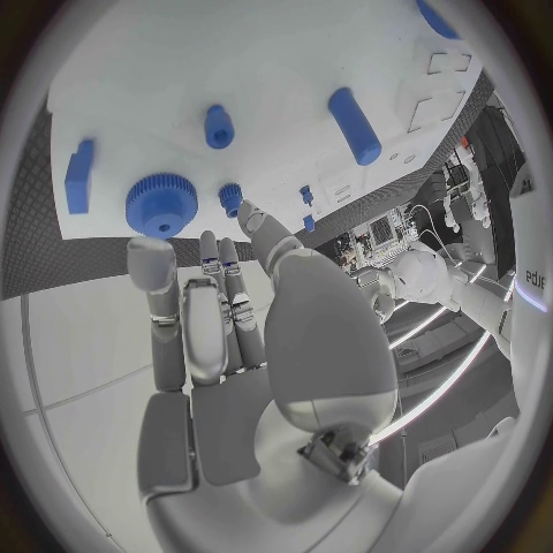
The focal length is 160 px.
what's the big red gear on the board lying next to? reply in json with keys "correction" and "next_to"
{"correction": "the big gear is blue, not red", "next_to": "a smaller blue gear"}
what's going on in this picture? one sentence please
a grey and white robot hand is reaching toward a white board with various blue parts on it, with another robot hand and some electronics off to the right.
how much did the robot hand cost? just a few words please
can't tell from the photo
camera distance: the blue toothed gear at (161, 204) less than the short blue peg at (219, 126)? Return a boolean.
False
